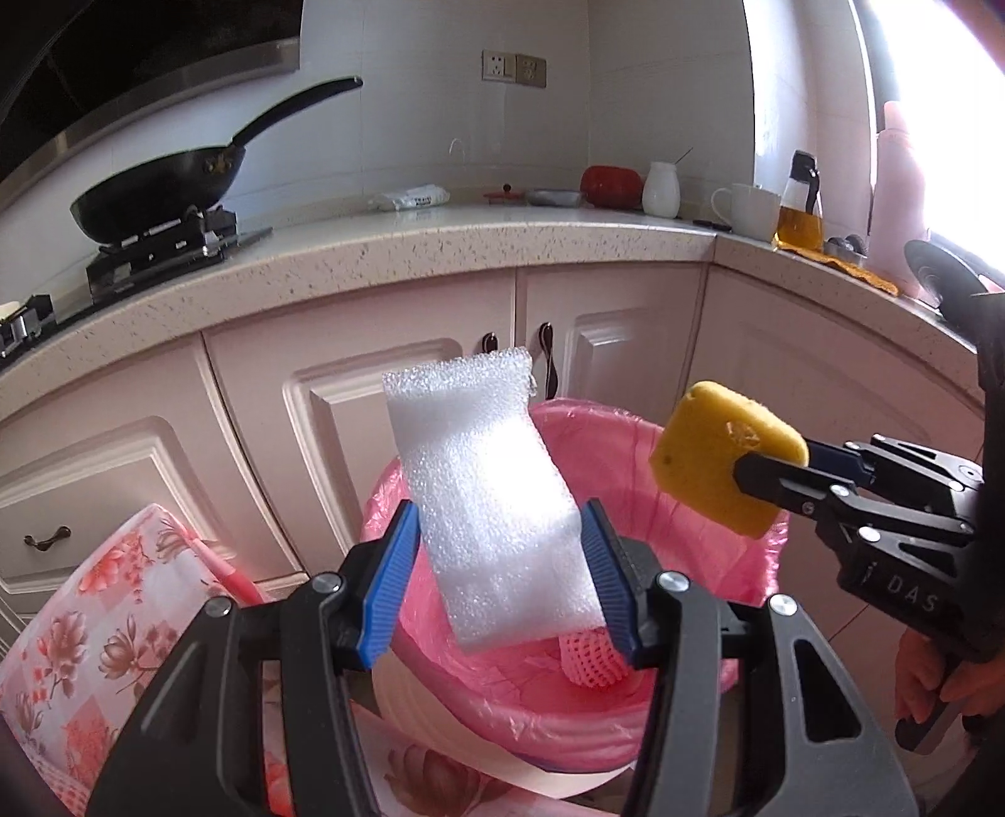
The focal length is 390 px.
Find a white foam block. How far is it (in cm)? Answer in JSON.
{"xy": [497, 509], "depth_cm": 11.9}
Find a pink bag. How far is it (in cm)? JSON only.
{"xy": [738, 565], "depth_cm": 18.4}
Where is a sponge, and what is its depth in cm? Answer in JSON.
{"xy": [713, 427], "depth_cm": 14.4}
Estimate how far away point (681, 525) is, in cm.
26.9
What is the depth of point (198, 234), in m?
0.33
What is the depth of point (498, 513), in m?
0.12
